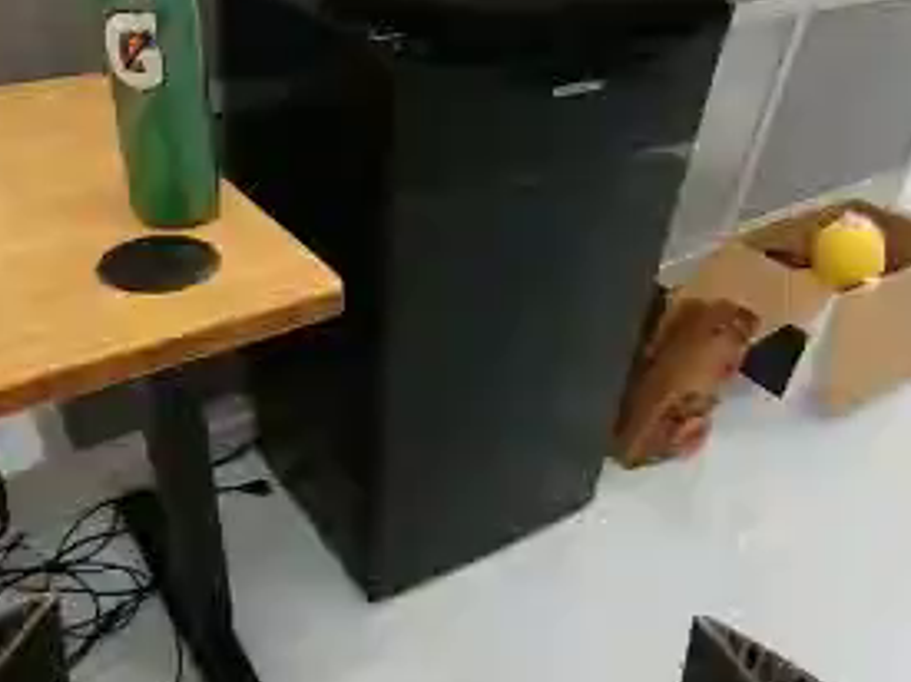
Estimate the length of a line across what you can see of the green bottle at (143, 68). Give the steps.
Physical size ≈ 6.4 cm
Opposite edges: (111, 73), (203, 59)
Size in the image = √((203 − 111)² + (73 − 59)²) = 93 px
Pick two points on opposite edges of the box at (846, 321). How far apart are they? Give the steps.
Physical size ≈ 42.0 cm
Opposite edges: (790, 215), (883, 391)
Size in the image = √((883 − 790)² + (391 − 215)²) = 199 px
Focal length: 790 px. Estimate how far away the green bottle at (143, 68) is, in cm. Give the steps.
Depth = focal length × physical size ÷ size in the image = 790 × 6.4 ÷ 93 = 54.4 cm
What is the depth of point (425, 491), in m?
1.073
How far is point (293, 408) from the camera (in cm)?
118.8
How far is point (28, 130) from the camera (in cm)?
77.4
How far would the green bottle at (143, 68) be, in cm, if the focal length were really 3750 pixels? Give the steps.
Depth = focal length × physical size ÷ size in the image = 3750 × 6.4 ÷ 93 = 258.1 cm
